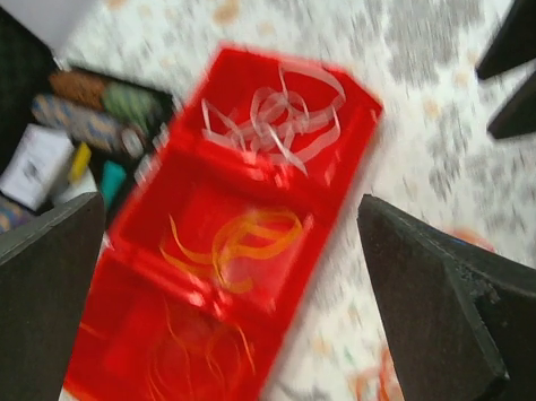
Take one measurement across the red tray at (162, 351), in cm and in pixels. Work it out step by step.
True span ≈ 18.1 cm
Edges: (128, 202), (307, 281)
Apparent span = sqrt((307 - 128)^2 + (281 - 202)^2) = 196 px
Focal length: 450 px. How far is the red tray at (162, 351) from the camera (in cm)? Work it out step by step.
Distance = focal length * true span / apparent span = 450 * 18.1 / 196 = 41.6 cm
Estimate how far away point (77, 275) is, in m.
0.125
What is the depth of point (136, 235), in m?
0.433
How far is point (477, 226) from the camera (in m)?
0.398
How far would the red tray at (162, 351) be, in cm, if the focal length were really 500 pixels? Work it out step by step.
Distance = focal length * true span / apparent span = 500 * 18.1 / 196 = 46.2 cm
